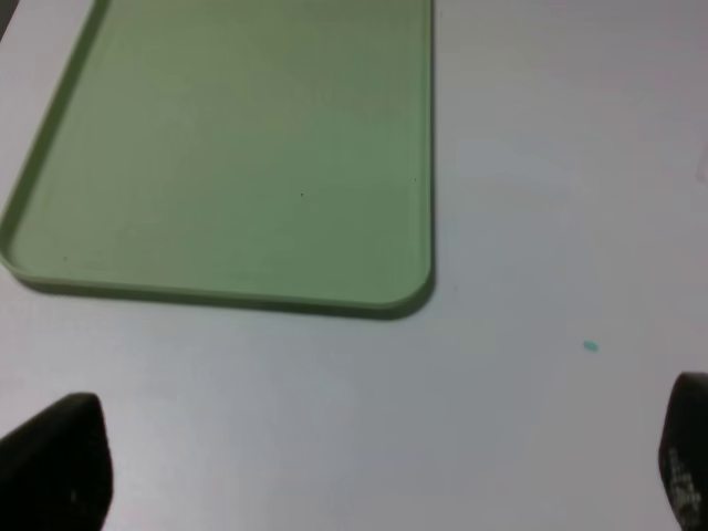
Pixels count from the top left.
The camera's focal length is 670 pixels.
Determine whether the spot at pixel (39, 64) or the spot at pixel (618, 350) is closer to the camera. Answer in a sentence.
I'd say the spot at pixel (618, 350).
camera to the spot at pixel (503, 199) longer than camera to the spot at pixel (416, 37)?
Nope.
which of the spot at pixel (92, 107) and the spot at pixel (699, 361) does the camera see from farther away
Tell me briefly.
The spot at pixel (92, 107), by depth.
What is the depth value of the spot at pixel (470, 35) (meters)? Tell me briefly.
0.548 meters or so.
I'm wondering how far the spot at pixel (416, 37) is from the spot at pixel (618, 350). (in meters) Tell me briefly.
Roughly 0.292 meters.
